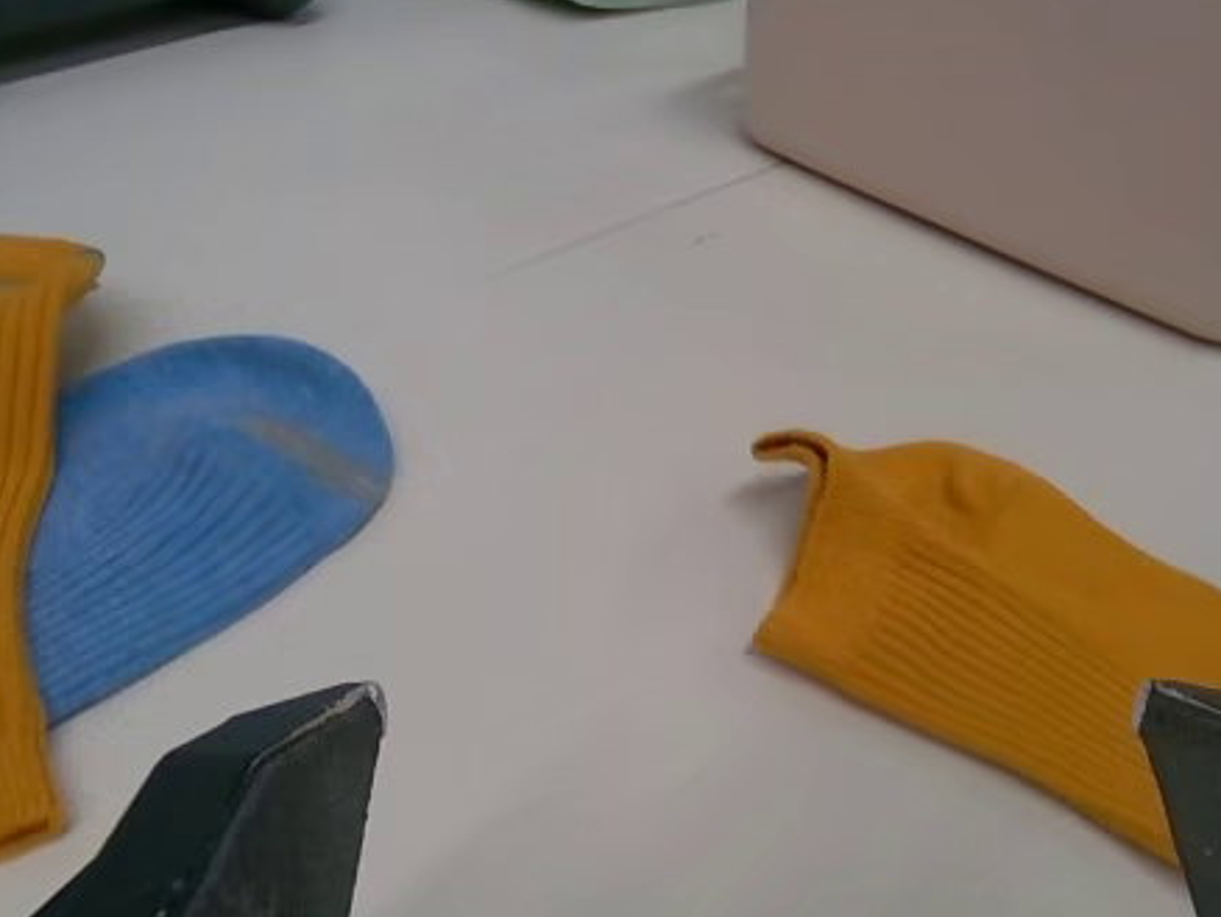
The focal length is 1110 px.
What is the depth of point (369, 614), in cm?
21.6
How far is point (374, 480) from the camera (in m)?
0.241
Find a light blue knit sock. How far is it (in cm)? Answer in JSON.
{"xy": [221, 458], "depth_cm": 23.2}
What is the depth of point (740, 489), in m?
0.254
